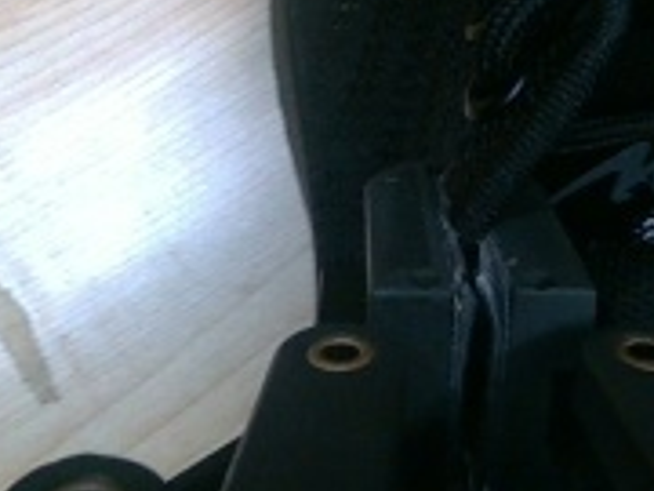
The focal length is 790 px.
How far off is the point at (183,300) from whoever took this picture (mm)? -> ~198 millimetres
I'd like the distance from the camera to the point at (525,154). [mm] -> ~88 millimetres
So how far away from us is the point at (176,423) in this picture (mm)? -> ~193 millimetres
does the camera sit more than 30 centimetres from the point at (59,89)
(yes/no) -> No
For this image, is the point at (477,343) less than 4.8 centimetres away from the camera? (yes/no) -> No
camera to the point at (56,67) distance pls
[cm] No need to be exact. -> ~21 centimetres
